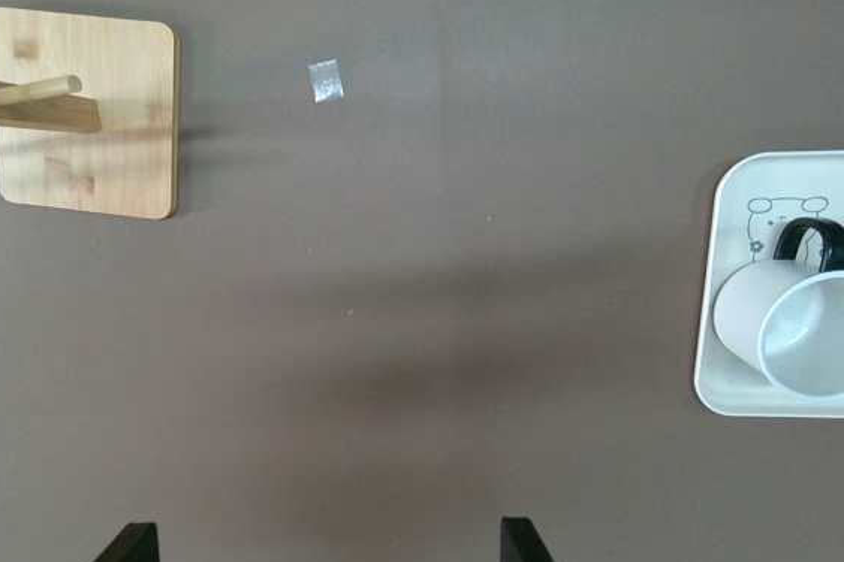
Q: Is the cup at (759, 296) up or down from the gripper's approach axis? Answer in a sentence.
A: For pointing at the cup at (759, 296), the required vertical shift in the gripper's frame is up.
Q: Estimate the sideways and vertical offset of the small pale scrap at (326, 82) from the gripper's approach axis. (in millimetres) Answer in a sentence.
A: In the end effector's frame, pointing the fingers straight at the small pale scrap at (326, 82) calls for a shift of 25 millimetres to the left and 223 millimetres up.
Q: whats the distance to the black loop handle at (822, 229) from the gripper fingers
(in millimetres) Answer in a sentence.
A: The gap from the gripper tips to the black loop handle at (822, 229) is around 425 millimetres.
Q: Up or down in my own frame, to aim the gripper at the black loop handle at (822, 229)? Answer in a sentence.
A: In the end effector's frame, the vertical direction toward the black loop handle at (822, 229) is up.
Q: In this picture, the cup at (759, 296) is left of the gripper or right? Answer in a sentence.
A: The cup at (759, 296) is positioned to the gripper's right.
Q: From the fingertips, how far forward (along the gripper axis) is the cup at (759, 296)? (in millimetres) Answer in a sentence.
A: The forward distance from the fingertips along the gripper's pointing direction to the cup at (759, 296) is 265 millimetres.
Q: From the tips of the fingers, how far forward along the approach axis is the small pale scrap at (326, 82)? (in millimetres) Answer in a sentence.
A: The gripper's remaining advance to be level with the small pale scrap at (326, 82) is 328 millimetres.
